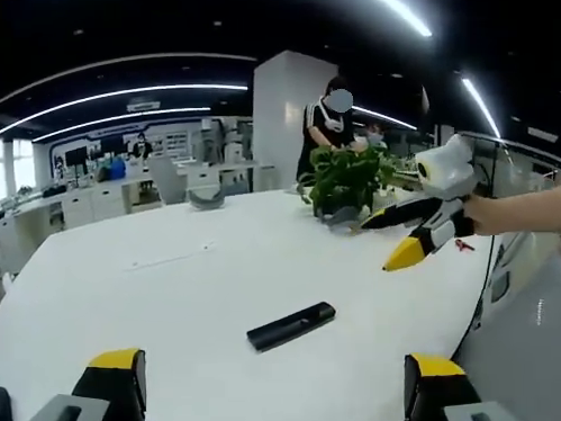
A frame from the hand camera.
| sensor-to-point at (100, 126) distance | 11.5 ft |
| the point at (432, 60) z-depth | 7.3 ft |
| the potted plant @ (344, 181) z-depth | 2.6 ft |
